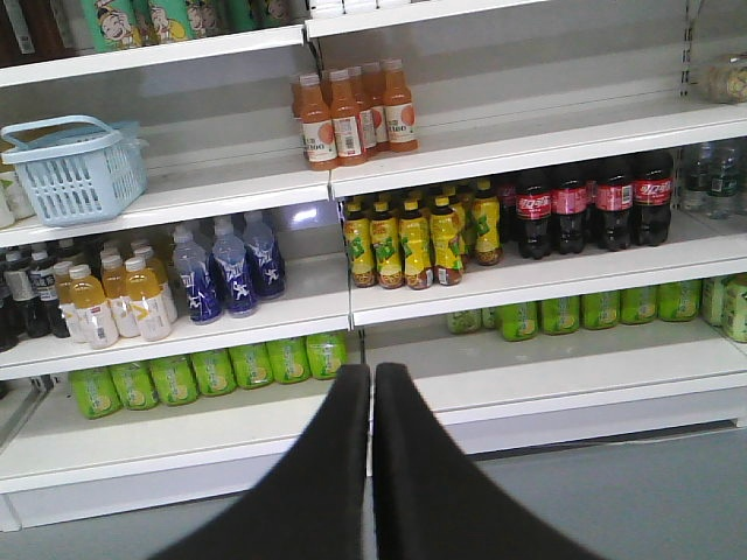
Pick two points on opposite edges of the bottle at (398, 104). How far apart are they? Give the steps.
Physical size: about 6.2 cm
Edges: (385, 106), (413, 103)
Size in pixels = sqrt((413 - 385)^2 + (106 - 103)^2) = 28 px
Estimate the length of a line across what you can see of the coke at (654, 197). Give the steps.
Physical size: about 7.4 cm
Edges: (634, 197), (669, 198)
Size in pixels = sqrt((669 - 634)^2 + (198 - 197)^2) = 35 px
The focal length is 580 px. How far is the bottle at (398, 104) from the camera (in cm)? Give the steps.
Distance = focal length * physical size / size in pixels = 580 * 6.2 / 28 = 128.4 cm
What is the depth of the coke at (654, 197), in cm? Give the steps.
Distance = focal length * physical size / size in pixels = 580 * 7.4 / 35 = 122.6 cm
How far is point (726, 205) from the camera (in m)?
1.437
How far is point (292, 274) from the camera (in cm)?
150.1
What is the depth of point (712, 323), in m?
1.444
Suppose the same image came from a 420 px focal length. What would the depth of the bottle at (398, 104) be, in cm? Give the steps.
Distance = focal length * physical size / size in pixels = 420 * 6.2 / 28 = 93.0 cm
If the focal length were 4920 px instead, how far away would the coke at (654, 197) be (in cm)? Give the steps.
Distance = focal length * physical size / size in pixels = 4920 * 7.4 / 35 = 1040.2 cm
